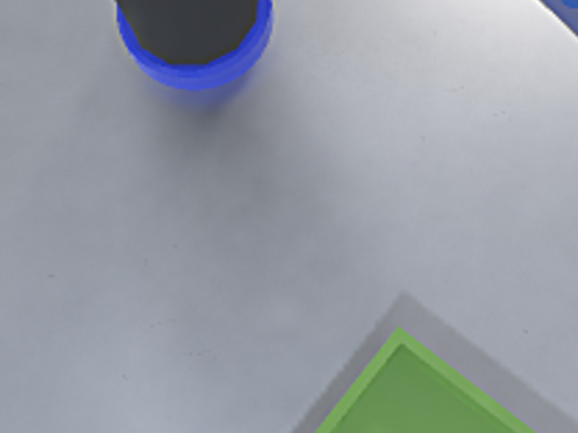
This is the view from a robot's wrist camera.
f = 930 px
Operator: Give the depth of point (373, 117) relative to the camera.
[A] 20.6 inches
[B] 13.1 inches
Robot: [A]
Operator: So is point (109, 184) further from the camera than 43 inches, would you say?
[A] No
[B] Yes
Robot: [A]
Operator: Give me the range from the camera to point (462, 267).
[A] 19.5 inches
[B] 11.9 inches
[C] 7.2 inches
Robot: [A]
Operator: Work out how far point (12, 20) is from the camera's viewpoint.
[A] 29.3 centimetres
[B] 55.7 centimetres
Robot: [B]
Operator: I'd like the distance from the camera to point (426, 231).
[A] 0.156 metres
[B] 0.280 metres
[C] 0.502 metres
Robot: [C]
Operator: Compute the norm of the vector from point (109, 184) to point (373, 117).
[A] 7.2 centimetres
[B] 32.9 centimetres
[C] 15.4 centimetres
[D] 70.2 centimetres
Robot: [C]
